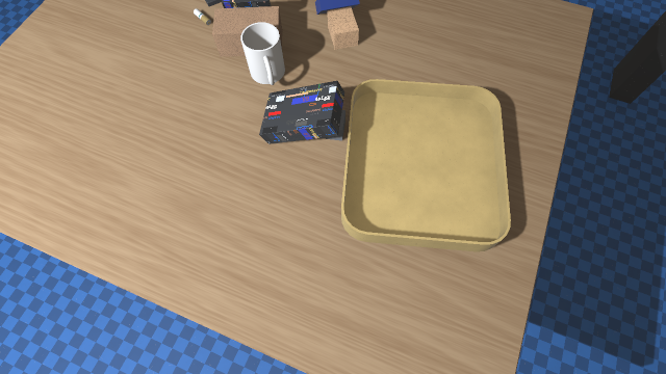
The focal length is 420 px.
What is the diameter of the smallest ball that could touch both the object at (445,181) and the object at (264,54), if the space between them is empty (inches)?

6.4

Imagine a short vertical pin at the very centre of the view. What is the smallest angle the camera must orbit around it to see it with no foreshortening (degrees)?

65

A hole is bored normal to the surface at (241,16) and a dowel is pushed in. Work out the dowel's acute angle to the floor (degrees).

90

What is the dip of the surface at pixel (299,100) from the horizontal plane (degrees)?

24

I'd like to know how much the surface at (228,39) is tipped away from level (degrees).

90

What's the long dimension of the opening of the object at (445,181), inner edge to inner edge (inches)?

12.9

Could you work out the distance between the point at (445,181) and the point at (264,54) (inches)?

17.1

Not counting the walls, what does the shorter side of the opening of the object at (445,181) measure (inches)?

11.3

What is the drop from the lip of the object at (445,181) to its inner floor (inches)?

1.5

